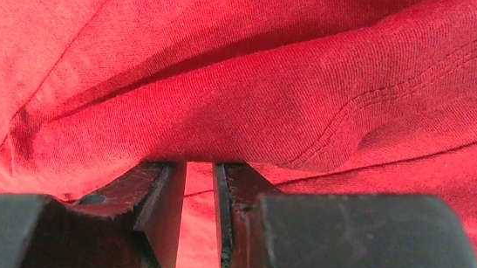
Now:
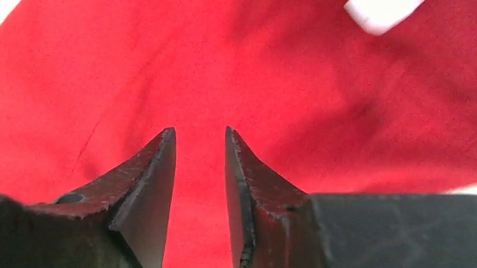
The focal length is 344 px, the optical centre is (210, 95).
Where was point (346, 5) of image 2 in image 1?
out of view
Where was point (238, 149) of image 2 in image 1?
on the gripper
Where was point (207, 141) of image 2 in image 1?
hidden
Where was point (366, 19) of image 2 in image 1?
out of view
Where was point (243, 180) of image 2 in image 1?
on the gripper
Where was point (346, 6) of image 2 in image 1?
out of view
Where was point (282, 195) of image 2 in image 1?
on the gripper
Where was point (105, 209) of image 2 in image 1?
on the gripper
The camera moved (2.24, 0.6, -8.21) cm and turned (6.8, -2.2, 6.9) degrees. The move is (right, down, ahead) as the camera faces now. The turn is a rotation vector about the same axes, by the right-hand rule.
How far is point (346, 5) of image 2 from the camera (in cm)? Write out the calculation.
Same point in image 1: out of view, so can't triangulate
Depth ≈ 17.8 cm
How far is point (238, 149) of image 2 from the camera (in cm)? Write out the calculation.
Same point in image 1: it moves with the camera, so can't triangulate
Depth ≈ 11.6 cm
